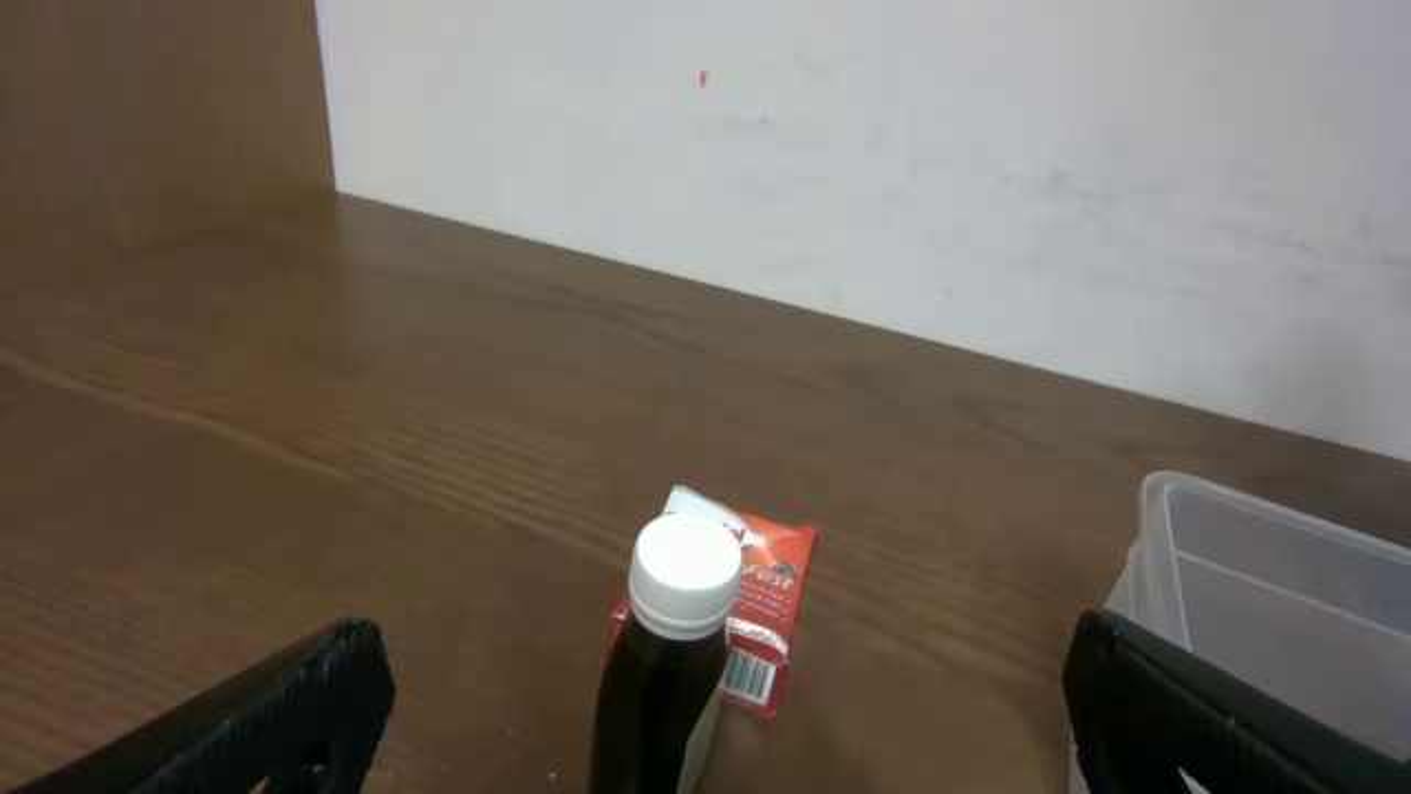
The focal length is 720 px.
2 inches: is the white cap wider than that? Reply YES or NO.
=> NO.
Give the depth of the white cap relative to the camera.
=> 7.3 inches.
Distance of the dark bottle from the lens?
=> 7.7 inches.
